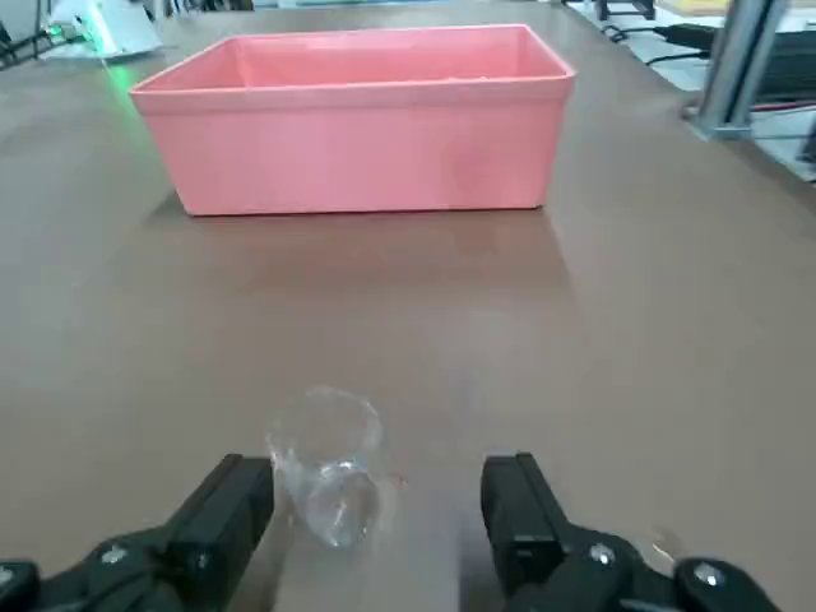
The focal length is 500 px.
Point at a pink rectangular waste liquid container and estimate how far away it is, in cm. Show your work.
Pixel: (358, 121)
Opposite edges: (146, 125), (563, 115)
Apparent span = √((563 - 146)² + (125 - 115)²) = 417 px
Physical span ≈ 30.4 cm
Distance = focal length · physical span / apparent span = 500 · 30.4 / 417 = 36.5 cm
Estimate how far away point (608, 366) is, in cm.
26.1
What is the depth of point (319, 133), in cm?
36.0
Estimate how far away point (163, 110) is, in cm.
35.2
